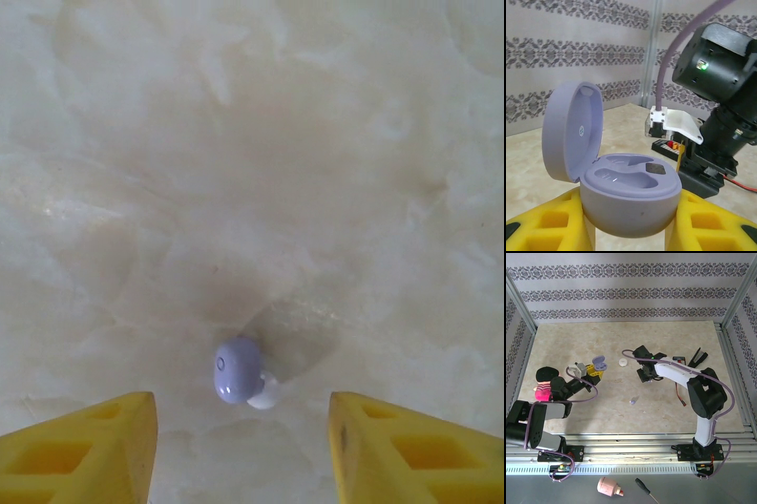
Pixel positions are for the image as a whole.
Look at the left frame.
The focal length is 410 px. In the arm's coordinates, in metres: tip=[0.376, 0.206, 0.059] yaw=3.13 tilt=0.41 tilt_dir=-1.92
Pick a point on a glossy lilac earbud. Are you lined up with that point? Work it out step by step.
Glossy lilac earbud: at (239, 373)
Where the gripper would land: (224, 359)
Error right in the picture ≈ 0.004 m
Error up in the picture ≈ -0.004 m
Picture right, in the arm's axes = (cos(yaw), sin(yaw)) = (cos(3.13), sin(3.13)) = (-1.000, 0.012)
Picture up, in the arm's axes = (-sin(yaw), cos(yaw)) = (-0.012, -1.000)
Move = error right × picture right + error up × picture up = 0.004 × (-1.000, 0.012) + (-0.004) × (-0.012, -1.000) = (-0.004, 0.004) m
New position = tip + move = (0.376, 0.206) + (-0.004, 0.004) = (0.372, 0.210) m
Distance to move = √((-0.004)² + 0.004²) = 0.006 m
Lined up (within 0.02 m)? 0.006 < 0.02, so yes
